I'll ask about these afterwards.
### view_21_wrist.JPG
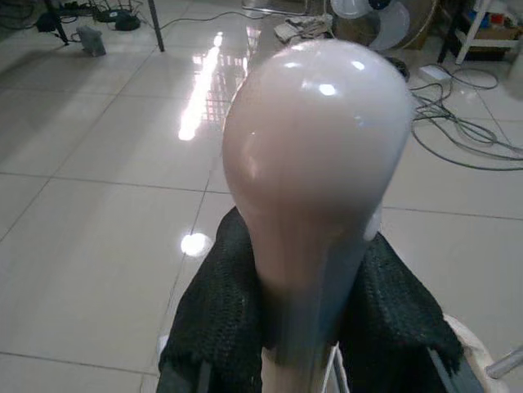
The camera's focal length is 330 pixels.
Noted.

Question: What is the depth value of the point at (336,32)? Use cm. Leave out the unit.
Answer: 147.8

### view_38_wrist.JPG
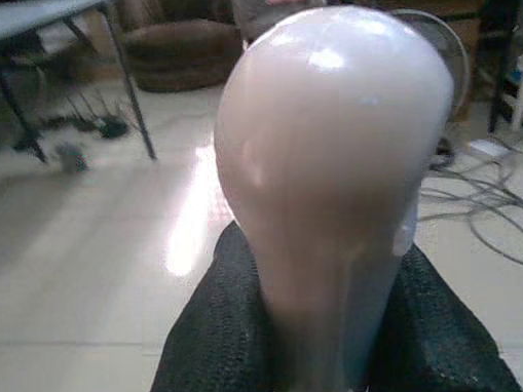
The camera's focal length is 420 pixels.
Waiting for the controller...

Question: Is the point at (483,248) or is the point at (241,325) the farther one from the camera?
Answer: point at (483,248)

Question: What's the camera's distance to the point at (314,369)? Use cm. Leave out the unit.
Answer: 6.6

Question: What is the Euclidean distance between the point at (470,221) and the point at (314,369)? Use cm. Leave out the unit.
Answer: 122.4

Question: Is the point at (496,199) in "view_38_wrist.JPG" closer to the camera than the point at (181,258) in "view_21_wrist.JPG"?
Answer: no

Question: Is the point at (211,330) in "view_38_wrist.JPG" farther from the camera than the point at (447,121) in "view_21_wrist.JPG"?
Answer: no

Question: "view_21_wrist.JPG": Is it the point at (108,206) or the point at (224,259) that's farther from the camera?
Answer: point at (108,206)

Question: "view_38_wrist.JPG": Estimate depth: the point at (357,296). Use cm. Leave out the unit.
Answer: 5.7

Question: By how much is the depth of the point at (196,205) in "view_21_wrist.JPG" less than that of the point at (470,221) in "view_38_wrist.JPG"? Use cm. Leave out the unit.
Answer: 19.4

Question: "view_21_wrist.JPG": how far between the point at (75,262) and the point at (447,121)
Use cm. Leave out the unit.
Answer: 131.7

